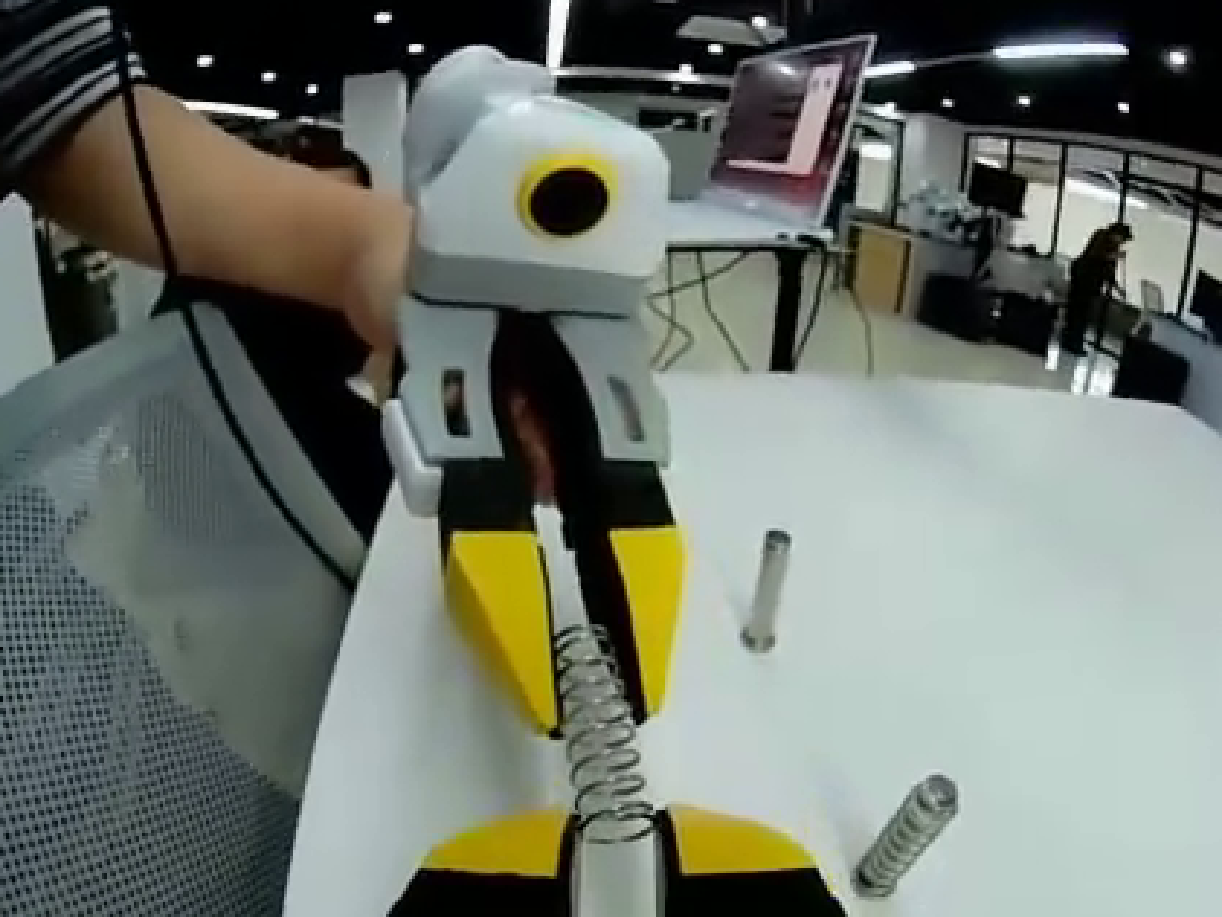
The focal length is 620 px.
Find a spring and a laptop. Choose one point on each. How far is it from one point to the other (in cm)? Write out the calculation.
Spring: pixel (613, 813), depth: about 12.6 cm
Laptop: pixel (788, 126), depth: about 59.5 cm
Offset in the image plane: about 61.8 cm
Depth offset = 59.5 - 12.6 = 46.9 cm
Distance = sqrt(offset in the image plane^2 + depth offset^2) = sqrt(61.8^2 + 46.9^2) = 77.6 cm
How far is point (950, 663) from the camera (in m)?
0.261
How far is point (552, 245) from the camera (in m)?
0.161
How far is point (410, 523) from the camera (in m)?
0.374
